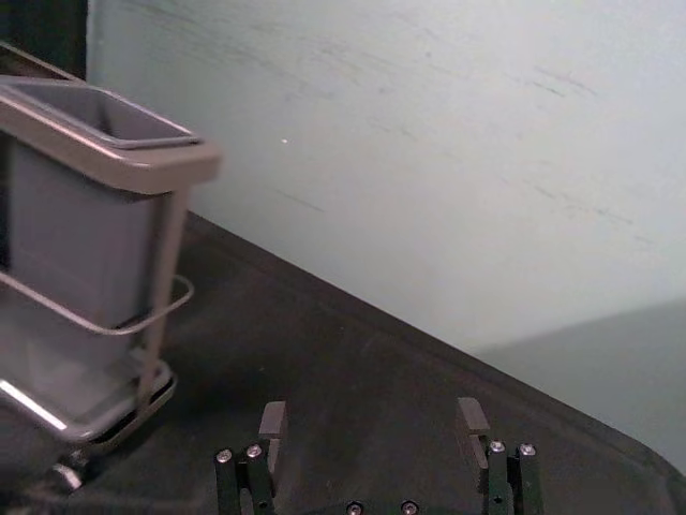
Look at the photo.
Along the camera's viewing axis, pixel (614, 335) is 26.7 inches out.
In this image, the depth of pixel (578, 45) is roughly 22.0 inches.
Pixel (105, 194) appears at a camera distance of 6.5 inches.
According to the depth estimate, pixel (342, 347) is 14.4 inches from the camera.
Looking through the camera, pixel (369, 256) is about 30.3 inches away.
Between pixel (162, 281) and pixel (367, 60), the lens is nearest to pixel (162, 281).
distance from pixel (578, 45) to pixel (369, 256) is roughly 17.4 inches
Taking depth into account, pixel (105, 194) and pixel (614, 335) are 29.8 inches apart.
